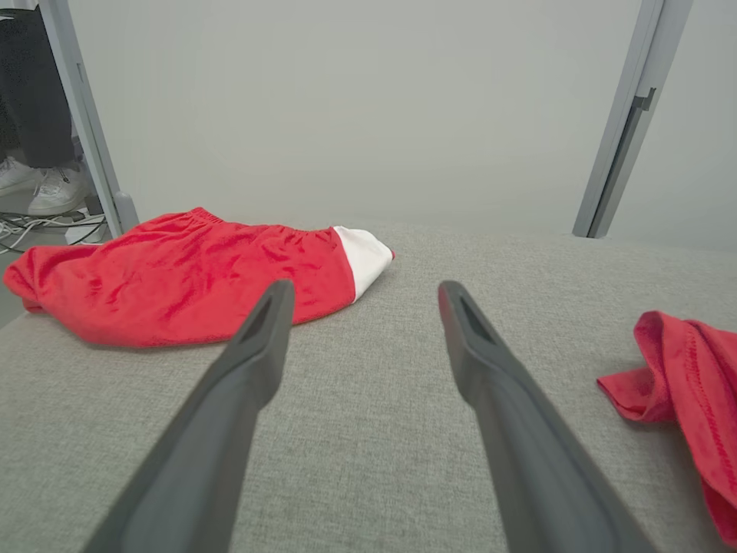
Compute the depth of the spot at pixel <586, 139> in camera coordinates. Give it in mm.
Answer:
609 mm.
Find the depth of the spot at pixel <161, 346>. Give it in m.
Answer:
0.261 m.
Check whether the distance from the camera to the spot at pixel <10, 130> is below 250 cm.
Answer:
Yes.
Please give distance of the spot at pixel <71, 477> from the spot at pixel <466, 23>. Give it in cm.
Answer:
68.2 cm.
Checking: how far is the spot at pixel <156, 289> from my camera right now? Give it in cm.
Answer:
28.1 cm.
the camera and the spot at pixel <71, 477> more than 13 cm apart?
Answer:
Yes.
